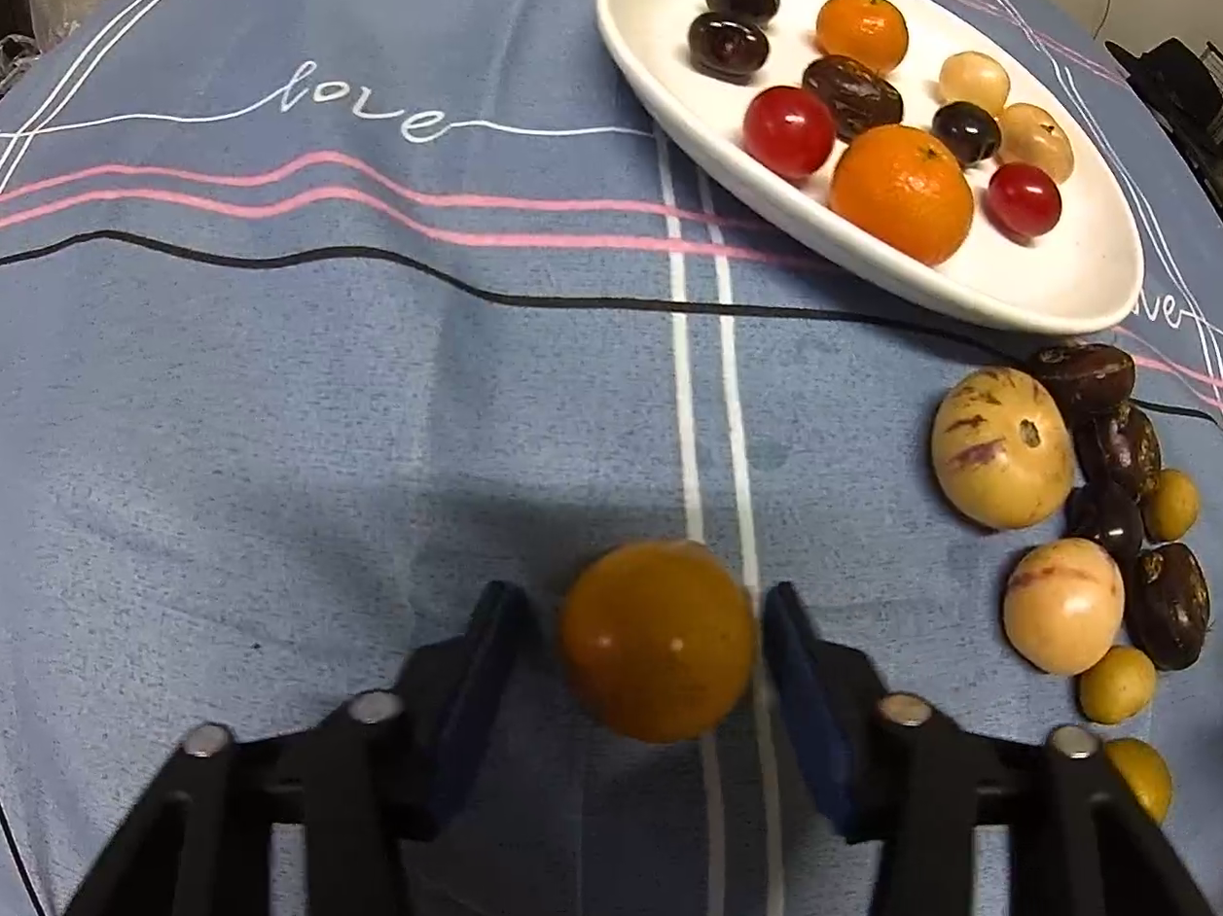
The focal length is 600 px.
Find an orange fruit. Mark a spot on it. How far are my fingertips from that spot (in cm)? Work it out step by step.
Where the fingertips would meet: pixel (637, 596), depth ≈ 13.1 cm
Orange fruit: pixel (656, 642), depth ≈ 9.7 cm
Forward = object depth − fingertip depth = 9.7 − 13.1 = -3.4 cm
Right of the fingertips ≈ 0.3 cm
Down from the fingertips ≈ -0.1 cm
Straight-line distance = √(forward² + right² + down²) = √((-3.4)² + 0.3² + (-0.1)²) = 3.4 cm
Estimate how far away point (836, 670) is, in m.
0.088
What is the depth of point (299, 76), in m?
0.167
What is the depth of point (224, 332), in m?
0.129
